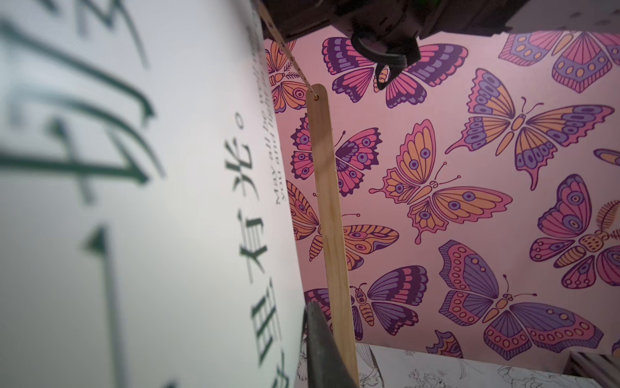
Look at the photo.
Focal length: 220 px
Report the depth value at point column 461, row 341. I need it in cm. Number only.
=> 48.2
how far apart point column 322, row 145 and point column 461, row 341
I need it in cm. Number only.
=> 53.8
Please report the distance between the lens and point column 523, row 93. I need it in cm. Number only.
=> 42.6
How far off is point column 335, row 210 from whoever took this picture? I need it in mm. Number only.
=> 276
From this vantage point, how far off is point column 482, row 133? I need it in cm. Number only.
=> 45.1
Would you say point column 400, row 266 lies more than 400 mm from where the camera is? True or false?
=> True
